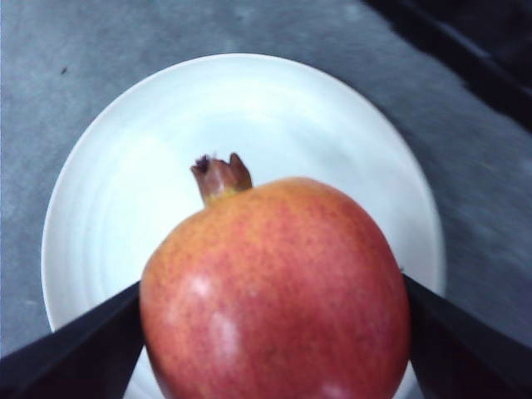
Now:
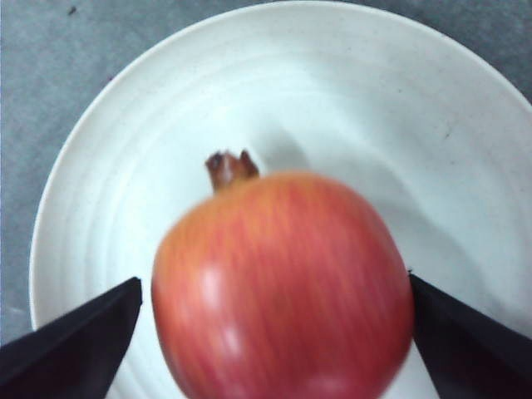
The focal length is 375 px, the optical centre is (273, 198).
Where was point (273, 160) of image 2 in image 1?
hidden
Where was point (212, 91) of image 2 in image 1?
[169, 121]
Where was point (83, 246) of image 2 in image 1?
[80, 243]
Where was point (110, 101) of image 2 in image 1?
[94, 134]
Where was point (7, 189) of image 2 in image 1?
[20, 208]
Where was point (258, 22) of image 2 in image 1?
[196, 70]
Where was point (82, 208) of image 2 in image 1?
[78, 214]
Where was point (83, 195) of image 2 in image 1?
[78, 205]
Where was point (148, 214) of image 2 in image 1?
[128, 217]
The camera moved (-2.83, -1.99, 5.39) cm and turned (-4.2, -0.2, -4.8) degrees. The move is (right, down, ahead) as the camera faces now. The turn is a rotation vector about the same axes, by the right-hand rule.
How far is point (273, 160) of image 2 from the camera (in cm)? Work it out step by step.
In image 1: hidden, so can't triangulate
Depth ≈ 16.2 cm
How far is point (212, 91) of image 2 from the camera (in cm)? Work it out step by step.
In image 1: (169, 121)
Lens distortion: small
Corrected for the turn = (169, 121) rotated by (4.2, 0.2, 4.8) degrees = (177, 83)
Disparity in x = 177 − 212 = -35 px
Pixels from centre = 177 − 273 = -96 px
Depth = (focal length × move right − pixels from centre × move ahead) ÷ disparity = (375 × (-2.83) − (-96) × 5.39) ÷ (-35) = (-1061.25 − (-517.44)) ÷ (-35) = -543.81 ÷ (-35) = 15.5 cm
